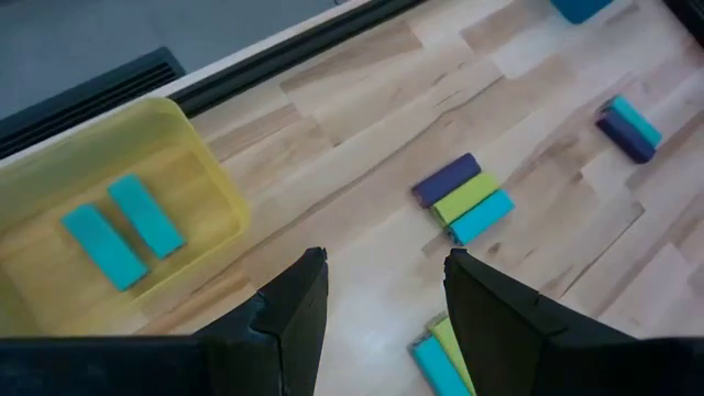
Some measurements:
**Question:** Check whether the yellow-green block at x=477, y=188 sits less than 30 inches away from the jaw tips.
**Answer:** Yes.

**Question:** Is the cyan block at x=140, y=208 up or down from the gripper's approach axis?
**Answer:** Down.

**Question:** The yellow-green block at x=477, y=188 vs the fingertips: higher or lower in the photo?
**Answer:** Higher.

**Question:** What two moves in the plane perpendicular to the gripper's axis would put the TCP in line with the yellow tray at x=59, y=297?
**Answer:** 24.7 centimeters left / 11.3 centimeters down.

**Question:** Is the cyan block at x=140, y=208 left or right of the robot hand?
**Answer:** Left.

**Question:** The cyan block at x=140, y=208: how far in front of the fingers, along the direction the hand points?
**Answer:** 17.9 centimeters.

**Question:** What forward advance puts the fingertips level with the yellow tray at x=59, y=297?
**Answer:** 14.2 centimeters.

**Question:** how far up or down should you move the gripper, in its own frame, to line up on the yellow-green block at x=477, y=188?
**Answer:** 5.8 centimeters down.

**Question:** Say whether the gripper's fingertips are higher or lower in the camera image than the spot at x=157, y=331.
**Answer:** Higher.

